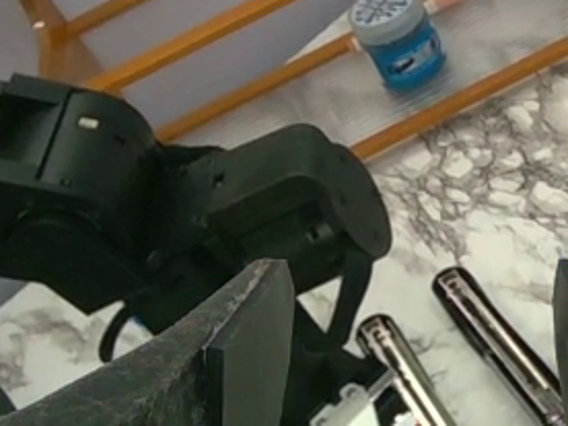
Operator: what's the real distance point (511, 194) to point (241, 149)
I need it in mm. Leave out the unit.
Robot: 304
Operator: Going by depth from the camera, is point (241, 149) the nearer one relative to point (519, 363)?
Robot: yes
Operator: Give me the difference in range between point (464, 202) and point (531, 334), the first being farther. I need it in mm. Leave out the unit.
Robot: 109
Operator: Quick one: depth of point (140, 357), in mm? Leave out the unit.
Robot: 105
Operator: What depth does the camera see point (180, 416) at, in mm? Leave out the unit.
Robot: 94
Operator: distance point (464, 202) and point (519, 363)
I need it in mm. Leave out the unit.
Robot: 177
Operator: the depth at point (511, 194), in mm? Leave out the unit.
Robot: 647
